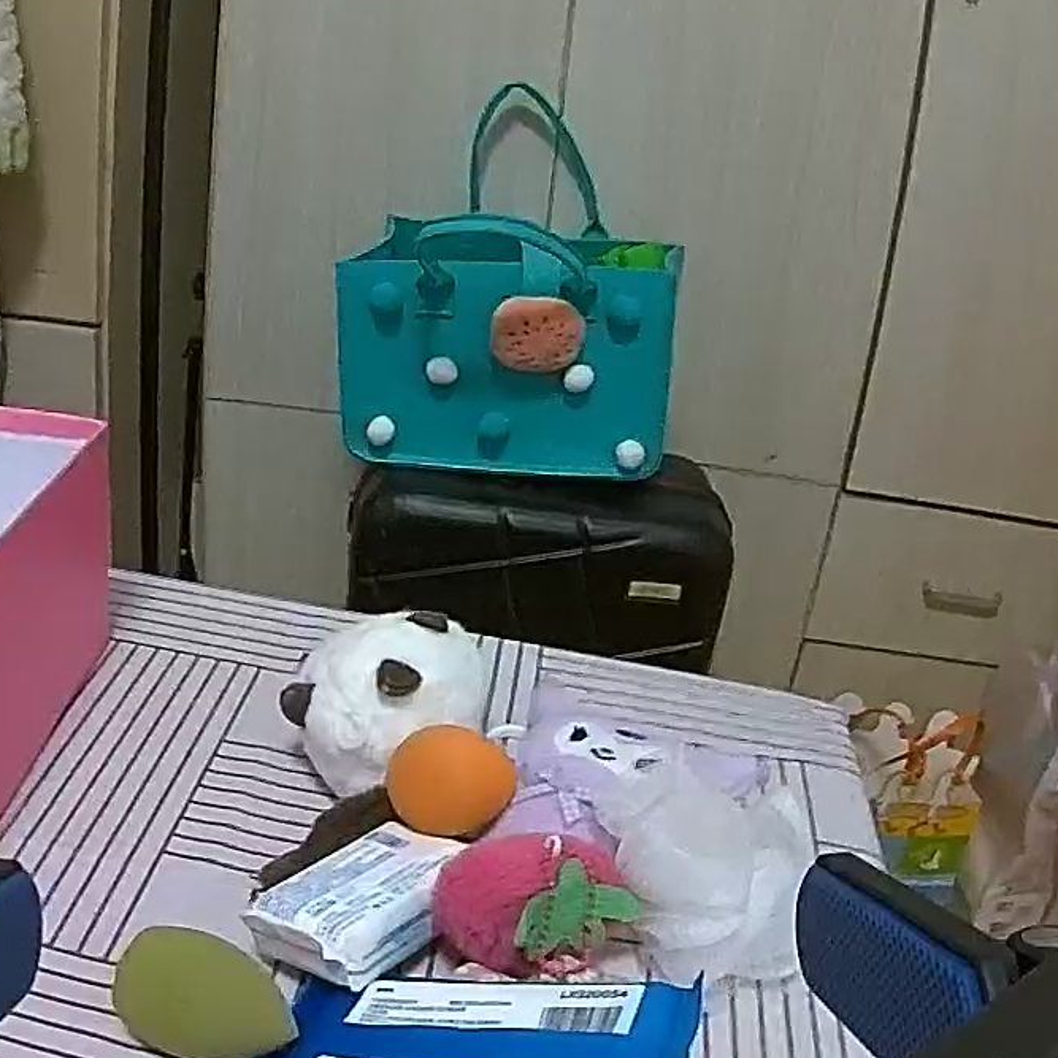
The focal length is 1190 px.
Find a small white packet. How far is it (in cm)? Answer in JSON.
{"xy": [349, 909], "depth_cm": 37.5}
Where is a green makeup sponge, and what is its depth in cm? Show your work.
Location: (199, 996)
Opposite edges: (115, 969), (297, 1035)
Apparent size = √((297 − 115)² + (1035 − 969)²) = 194 px
True size ≈ 5.8 cm
Distance from the camera = focal length × true size / apparent size = 1190 × 5.8 / 194 = 35.6 cm
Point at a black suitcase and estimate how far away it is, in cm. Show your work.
Location: (540, 560)
Opposite edges: (349, 505), (732, 573)
Apparent size = √((732 − 349)² + (573 − 505)²) = 389 px
True size ≈ 35.6 cm
Distance from the camera = focal length × true size / apparent size = 1190 × 35.6 / 389 = 108.9 cm
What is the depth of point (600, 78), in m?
1.070
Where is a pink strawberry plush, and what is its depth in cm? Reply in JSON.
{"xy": [540, 901], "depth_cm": 36.1}
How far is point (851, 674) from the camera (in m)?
1.332
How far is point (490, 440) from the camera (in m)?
1.077
